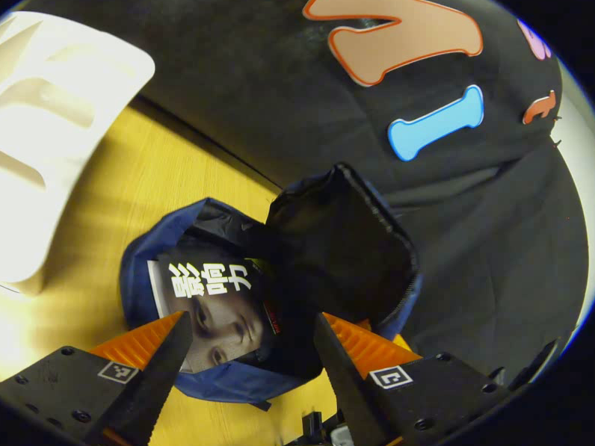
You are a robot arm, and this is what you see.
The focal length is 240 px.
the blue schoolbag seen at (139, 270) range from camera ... 8.6 inches
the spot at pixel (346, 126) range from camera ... 15.9 inches
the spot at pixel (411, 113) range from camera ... 14.8 inches
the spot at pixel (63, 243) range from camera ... 6.5 inches
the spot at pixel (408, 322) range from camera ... 29.7 inches
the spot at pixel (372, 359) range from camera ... 3.6 inches
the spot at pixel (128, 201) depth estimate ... 10.4 inches
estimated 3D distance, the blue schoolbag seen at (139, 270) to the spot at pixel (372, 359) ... 9.7 inches
